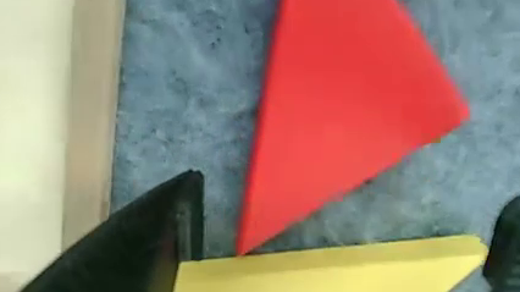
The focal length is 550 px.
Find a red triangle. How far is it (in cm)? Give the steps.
Position in the image: (360, 93)
Edges: (268, 60), (460, 94)
Apparent size = √((460 - 268)² + (94 - 60)²) = 195 px
True size ≈ 4.6 cm
Distance from the camera = focal length · true size / apparent size = 550 · 4.6 / 195 = 13.0 cm
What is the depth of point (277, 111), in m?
0.131
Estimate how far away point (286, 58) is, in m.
0.126
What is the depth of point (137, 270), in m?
0.092
